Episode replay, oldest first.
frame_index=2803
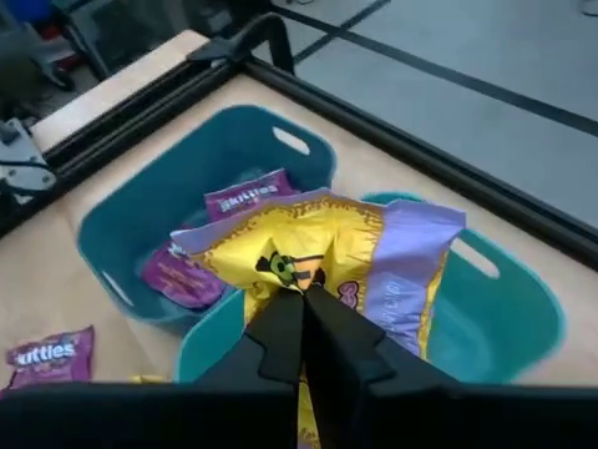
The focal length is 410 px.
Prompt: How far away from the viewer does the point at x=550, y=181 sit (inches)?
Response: 54.9

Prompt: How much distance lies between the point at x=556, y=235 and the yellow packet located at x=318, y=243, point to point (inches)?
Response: 11.7

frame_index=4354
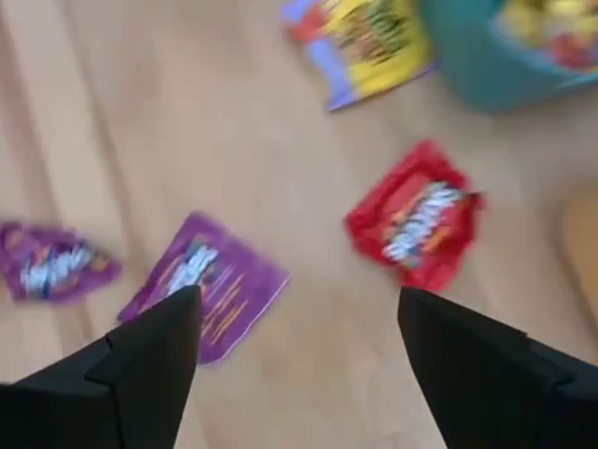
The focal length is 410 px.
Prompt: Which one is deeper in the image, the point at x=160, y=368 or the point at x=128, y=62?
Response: point at x=128, y=62

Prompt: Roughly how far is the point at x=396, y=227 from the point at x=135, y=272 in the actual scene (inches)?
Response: 6.5

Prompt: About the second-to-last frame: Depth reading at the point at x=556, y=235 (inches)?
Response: 13.1

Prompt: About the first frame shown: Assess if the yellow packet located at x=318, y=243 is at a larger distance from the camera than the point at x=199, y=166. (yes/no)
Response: no

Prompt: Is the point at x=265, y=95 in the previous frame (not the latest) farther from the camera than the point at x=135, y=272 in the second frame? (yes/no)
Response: yes

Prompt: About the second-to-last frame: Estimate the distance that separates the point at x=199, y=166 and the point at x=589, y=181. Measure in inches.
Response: 55.9

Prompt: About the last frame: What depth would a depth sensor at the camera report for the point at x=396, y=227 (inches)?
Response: 9.5

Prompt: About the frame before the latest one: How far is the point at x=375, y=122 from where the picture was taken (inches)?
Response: 17.2

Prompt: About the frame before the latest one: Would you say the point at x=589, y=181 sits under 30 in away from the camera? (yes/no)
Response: no

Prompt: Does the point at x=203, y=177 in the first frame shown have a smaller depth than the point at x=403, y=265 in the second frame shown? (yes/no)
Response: no

